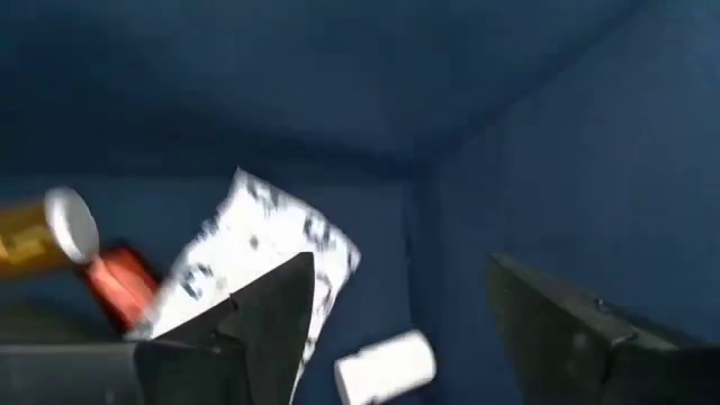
The small white cylinder at (384, 366) - up or down from the gripper axis in the wrist image? -> down
Would the small white cylinder at (384, 366) remain out ahead of the end effector after it moves 60 mm forward? -> yes
